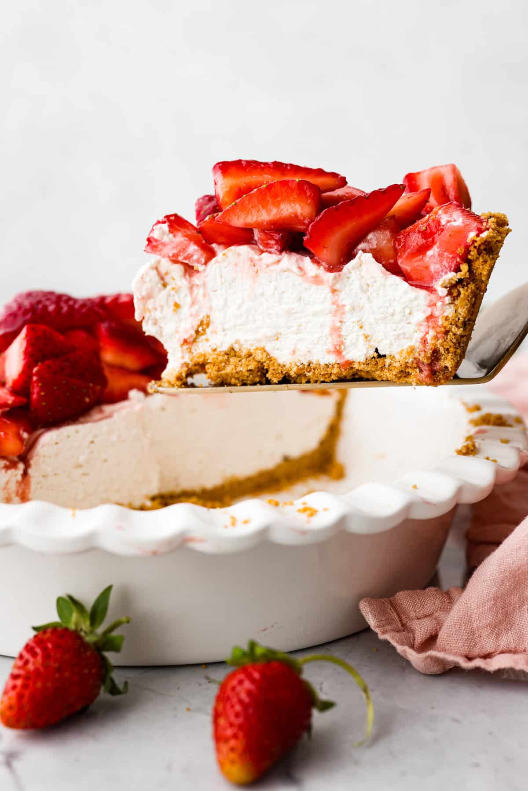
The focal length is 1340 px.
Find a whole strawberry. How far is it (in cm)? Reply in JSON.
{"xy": [267, 709], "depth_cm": 34.9}
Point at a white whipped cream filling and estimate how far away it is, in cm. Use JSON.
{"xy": [283, 306], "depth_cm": 44.9}
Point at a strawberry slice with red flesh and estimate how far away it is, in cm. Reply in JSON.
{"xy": [262, 175], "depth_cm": 43.7}
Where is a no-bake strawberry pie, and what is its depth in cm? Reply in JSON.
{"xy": [317, 277], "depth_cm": 44.1}
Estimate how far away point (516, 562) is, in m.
0.40
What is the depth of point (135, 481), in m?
0.54
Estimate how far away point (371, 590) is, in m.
0.42
